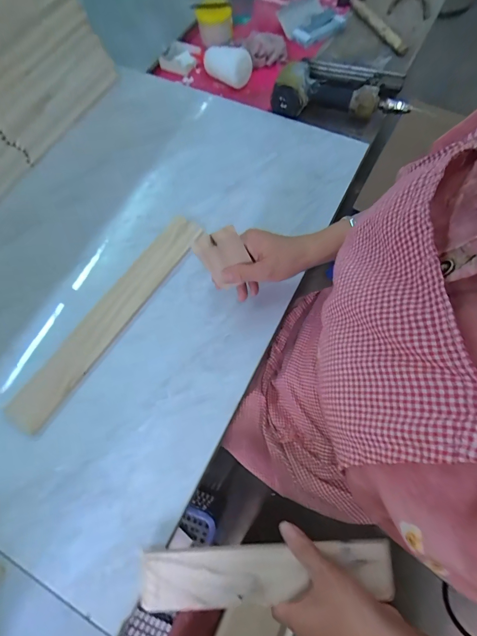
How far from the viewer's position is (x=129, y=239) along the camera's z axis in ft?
1.736

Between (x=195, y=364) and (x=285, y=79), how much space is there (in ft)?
1.807

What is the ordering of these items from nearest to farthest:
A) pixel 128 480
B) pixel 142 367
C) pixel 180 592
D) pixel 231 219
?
pixel 180 592 < pixel 128 480 < pixel 142 367 < pixel 231 219

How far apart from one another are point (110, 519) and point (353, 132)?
0.741 m

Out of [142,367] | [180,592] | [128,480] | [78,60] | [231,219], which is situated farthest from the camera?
[78,60]

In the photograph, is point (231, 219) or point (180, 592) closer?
point (180, 592)

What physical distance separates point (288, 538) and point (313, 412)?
0.455 ft

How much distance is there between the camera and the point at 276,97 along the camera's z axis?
0.581 m

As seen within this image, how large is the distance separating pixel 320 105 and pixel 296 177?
0.586ft

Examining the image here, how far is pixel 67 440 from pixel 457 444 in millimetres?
435

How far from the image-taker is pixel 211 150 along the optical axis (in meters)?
0.577

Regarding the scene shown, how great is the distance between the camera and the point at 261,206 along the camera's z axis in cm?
53.8

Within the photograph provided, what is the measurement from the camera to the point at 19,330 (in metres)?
0.490

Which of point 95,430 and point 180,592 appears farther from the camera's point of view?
point 95,430

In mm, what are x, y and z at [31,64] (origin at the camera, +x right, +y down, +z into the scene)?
(-353, -435, 545)

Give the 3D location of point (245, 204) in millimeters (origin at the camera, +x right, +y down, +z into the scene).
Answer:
(13, -197, 541)

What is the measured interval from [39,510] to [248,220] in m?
0.493

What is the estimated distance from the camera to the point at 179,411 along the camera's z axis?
420 millimetres

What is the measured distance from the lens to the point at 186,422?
1.356ft

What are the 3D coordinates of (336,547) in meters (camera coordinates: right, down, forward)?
(0.109, 0.256, 0.347)

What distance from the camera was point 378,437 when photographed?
184 mm

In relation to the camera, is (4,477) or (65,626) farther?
(4,477)

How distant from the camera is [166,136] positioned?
61.4cm
